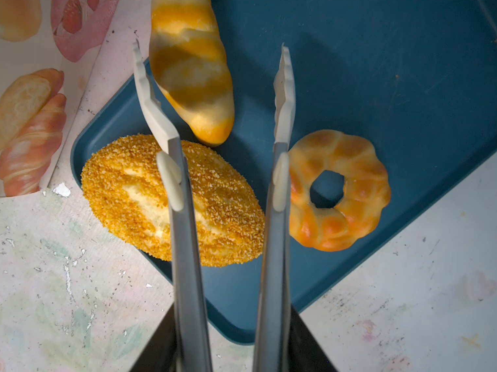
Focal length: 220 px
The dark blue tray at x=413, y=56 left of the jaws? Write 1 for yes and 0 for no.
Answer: 0
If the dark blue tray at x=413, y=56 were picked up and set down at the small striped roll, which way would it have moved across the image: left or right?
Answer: Left
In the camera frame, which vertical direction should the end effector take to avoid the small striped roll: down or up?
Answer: Down
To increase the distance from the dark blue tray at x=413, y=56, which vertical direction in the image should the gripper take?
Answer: Down
